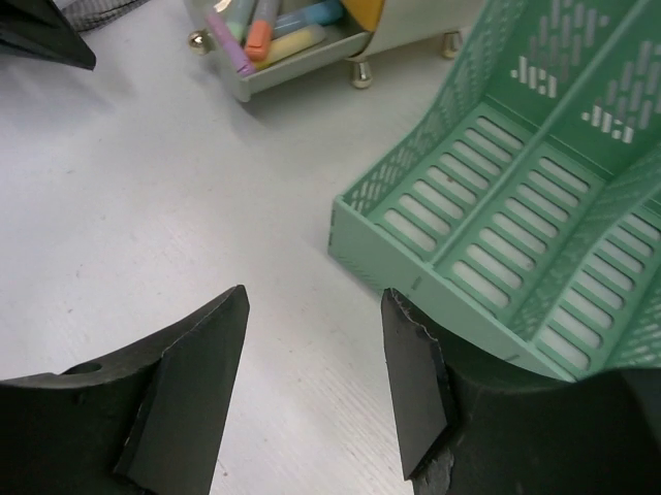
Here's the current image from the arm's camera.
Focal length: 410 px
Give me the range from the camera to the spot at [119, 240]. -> 362 millimetres.
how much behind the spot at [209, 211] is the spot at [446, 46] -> 104 millimetres.
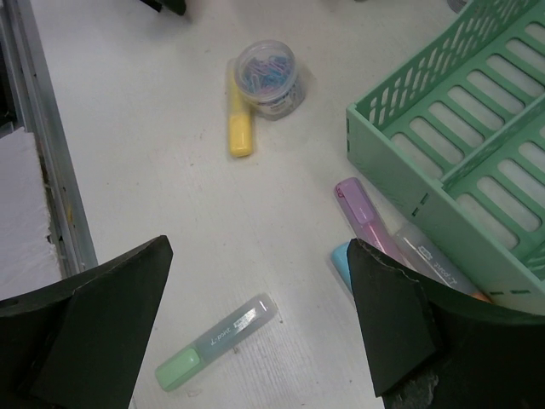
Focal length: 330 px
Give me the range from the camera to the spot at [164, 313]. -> 318 millimetres.
